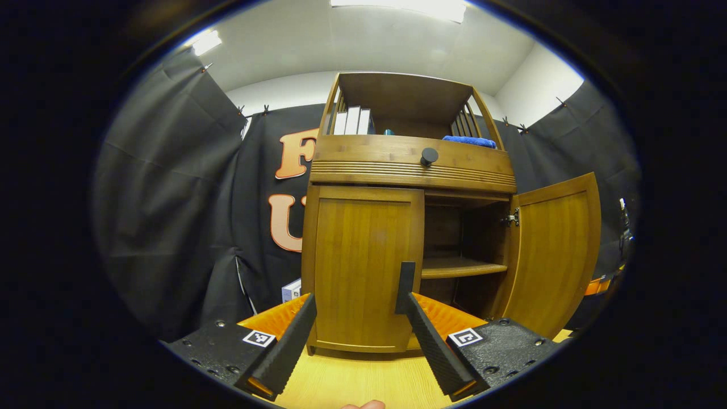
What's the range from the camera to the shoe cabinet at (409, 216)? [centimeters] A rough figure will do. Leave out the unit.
39
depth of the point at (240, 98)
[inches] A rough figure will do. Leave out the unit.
48
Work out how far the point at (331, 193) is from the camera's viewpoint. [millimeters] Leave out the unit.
407
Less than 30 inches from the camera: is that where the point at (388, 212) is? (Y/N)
Y
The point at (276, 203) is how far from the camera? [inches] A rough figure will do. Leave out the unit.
34
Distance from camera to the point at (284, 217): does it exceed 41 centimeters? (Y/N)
Y
